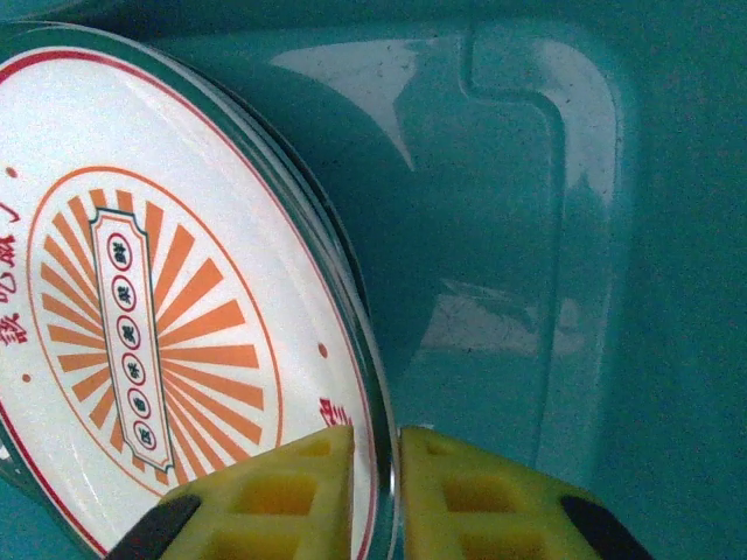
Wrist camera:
Q: I need to center on the plate at (184, 333). Shift left or right?
A) right
B) left
A: B
Q: Along the approach vector, what's the offset from the TCP to the plate at (184, 333)?
A) 3.8 centimeters
B) 2.5 centimeters
C) 1.6 centimeters
A: A
